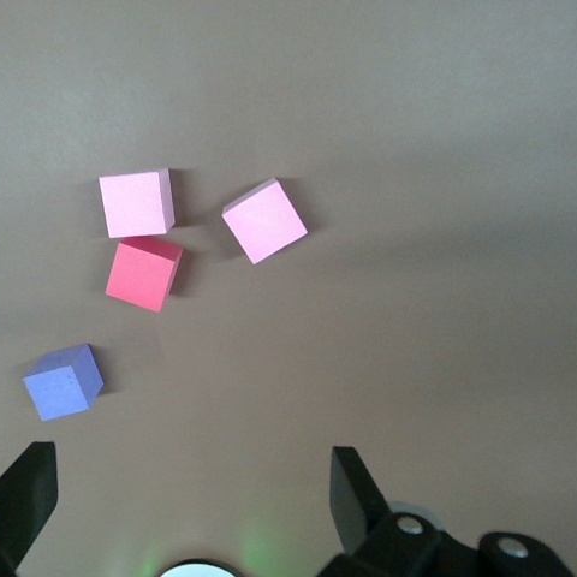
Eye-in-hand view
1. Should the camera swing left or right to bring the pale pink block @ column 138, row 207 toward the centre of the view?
Left.
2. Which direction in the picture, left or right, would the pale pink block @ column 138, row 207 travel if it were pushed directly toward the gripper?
Right.
